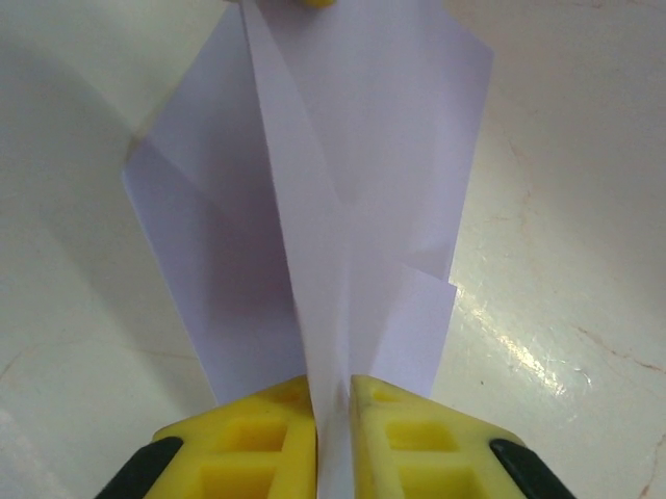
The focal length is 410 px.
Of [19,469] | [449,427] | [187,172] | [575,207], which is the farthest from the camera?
[575,207]

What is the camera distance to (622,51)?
17.2 cm

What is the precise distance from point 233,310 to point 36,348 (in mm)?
47

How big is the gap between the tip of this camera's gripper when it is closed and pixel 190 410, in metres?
0.036

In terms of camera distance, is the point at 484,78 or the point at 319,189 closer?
the point at 319,189

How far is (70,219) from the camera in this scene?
109mm

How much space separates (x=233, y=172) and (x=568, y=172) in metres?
0.116

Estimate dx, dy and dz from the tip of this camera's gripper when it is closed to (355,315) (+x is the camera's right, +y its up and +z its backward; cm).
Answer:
(0.5, 1.5, -1.9)

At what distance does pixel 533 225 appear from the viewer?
0.439 feet

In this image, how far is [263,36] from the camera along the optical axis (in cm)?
14.3

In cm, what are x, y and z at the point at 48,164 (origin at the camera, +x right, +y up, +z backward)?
(-7.9, 2.4, -11.3)

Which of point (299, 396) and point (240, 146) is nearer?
point (299, 396)

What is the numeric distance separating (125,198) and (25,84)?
49 mm

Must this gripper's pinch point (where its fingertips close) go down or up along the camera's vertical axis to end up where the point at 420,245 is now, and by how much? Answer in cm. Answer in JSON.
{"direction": "up", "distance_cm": 3.5}

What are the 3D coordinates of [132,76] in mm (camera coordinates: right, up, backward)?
(-63, 55, -128)

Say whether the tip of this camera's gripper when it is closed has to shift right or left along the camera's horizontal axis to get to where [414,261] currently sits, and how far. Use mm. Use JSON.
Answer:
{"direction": "right", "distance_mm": 23}

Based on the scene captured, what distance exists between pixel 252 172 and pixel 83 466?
0.085 m

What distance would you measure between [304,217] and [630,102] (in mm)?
143

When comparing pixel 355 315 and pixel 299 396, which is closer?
pixel 299 396

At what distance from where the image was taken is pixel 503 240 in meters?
0.130

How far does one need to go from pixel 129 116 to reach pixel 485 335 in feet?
0.406

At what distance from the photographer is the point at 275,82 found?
13.8 cm

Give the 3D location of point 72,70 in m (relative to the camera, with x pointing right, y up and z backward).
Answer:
(-0.080, 0.055, -0.125)

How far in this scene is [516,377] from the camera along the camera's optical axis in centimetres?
11.5

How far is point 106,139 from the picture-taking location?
119 mm

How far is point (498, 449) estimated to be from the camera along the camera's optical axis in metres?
0.061

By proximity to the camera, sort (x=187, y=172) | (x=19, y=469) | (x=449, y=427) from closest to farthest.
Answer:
(x=449, y=427) < (x=19, y=469) < (x=187, y=172)
